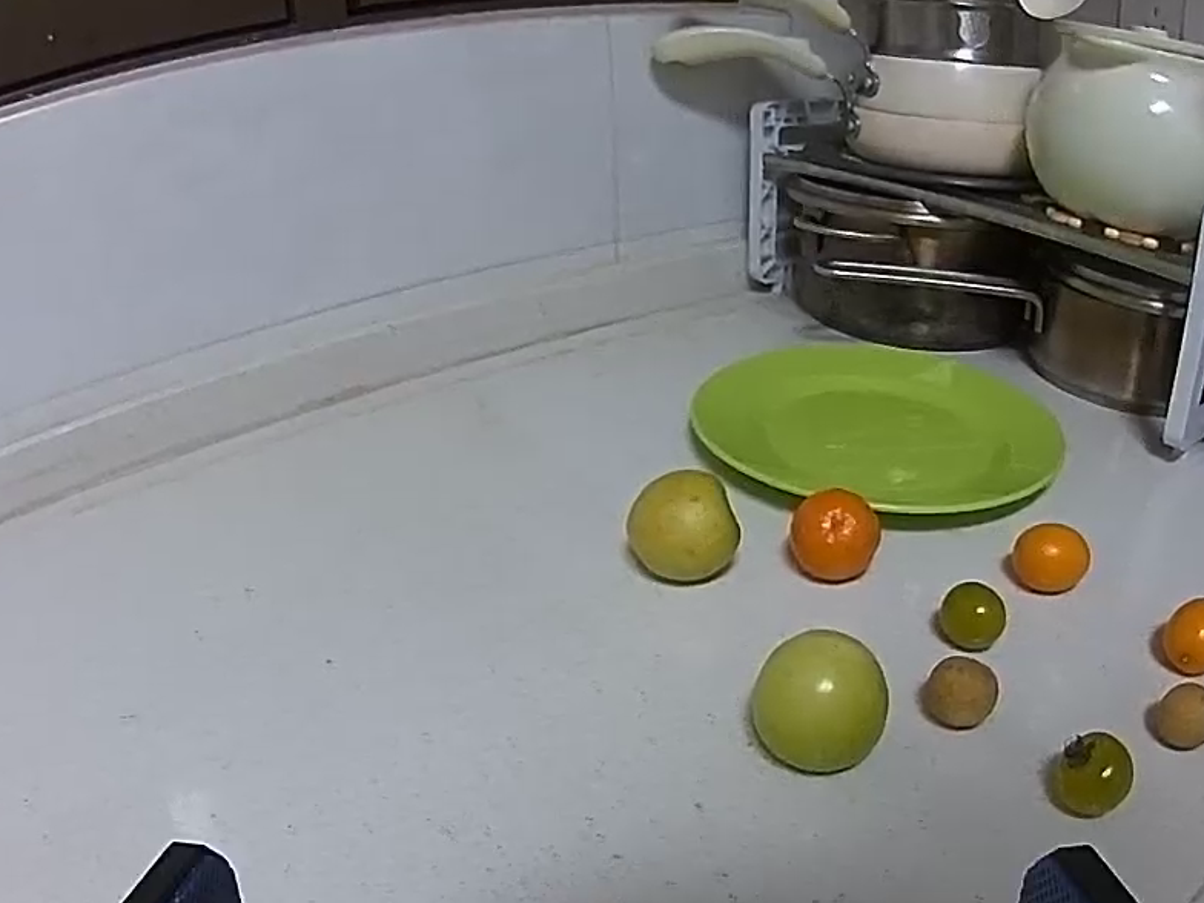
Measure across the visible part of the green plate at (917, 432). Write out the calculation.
Actual size ≈ 22.2 cm
Opposite edges: (692, 399), (1063, 457)
Apparent size = √((1063 − 692)² + (457 − 399)²) = 376 px
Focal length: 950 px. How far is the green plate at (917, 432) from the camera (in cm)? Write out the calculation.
Distance = focal length × actual size / apparent size = 950 × 22.2 / 376 = 56.1 cm
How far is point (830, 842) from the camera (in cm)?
30.7
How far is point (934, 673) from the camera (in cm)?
34.7
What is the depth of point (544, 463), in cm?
53.7
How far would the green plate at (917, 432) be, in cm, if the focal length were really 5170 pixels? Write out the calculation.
Distance = focal length × actual size / apparent size = 5170 × 22.2 / 376 = 305.2 cm
